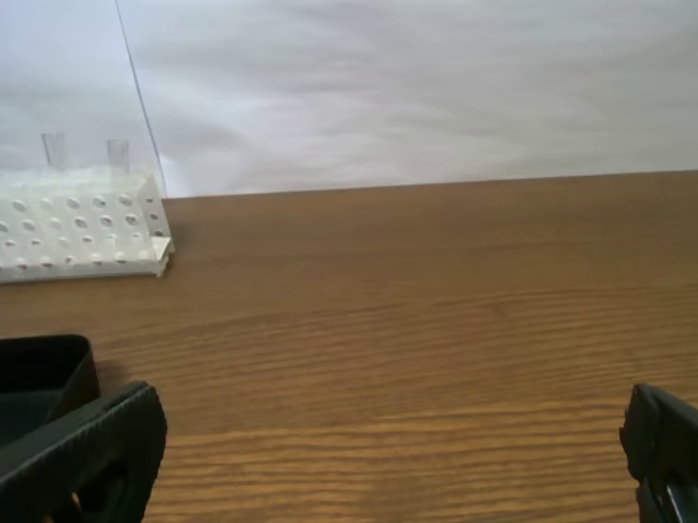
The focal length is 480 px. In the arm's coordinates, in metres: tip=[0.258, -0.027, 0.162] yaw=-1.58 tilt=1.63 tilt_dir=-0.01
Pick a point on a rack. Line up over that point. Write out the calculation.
Rack: at (53, 225)
Where the gripper would land: below the picture
Gap right in the picture ≈ -0.325 m
Gap up in the picture ≈ 0.289 m
Picture right, in the arm's axes = (cos(yaw), sin(yaw)) = (cos(-1.58), sin(-1.58)) = (-0.009, -1.000)
Picture up, in the arm's axes = (-sin(yaw), cos(yaw)) = (1.000, -0.009)
Move = gap right × picture right + gap up × picture up = -0.325 × (-0.009, -1.000) + 0.289 × (1.000, -0.009) = (0.292, 0.322) m
Goal = tip + move = (0.258, -0.027) + (0.292, 0.322) = (0.550, 0.295) m
Distance to move = √(0.292² + 0.322²) = 0.435 m
Lined up before the move (within 0.02 m)? 0.435 ≥ 0.02, so no
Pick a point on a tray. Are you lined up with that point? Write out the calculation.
Tray: at (2, 378)
Where the gripper would land: below the picture
Gap right in the picture ≈ -0.278 m
Gap up in the picture ≈ 0.148 m
Picture right, in the arm's axes = (cos(yaw), sin(yaw)) = (cos(-1.58), sin(-1.58)) = (-0.009, -1.000)
Picture up, in the arm's axes = (-sin(yaw), cos(yaw)) = (1.000, -0.009)
Move = gap right × picture right + gap up × picture up = -0.278 × (-0.009, -1.000) + 0.148 × (1.000, -0.009) = (0.151, 0.277) m
Goal = tip + move = (0.258, -0.027) + (0.151, 0.277) = (0.409, 0.250) m
Distance to move = √(0.151² + 0.277²) = 0.315 m
Lined up (within 0.02 m)? 0.315 ≥ 0.02, so no
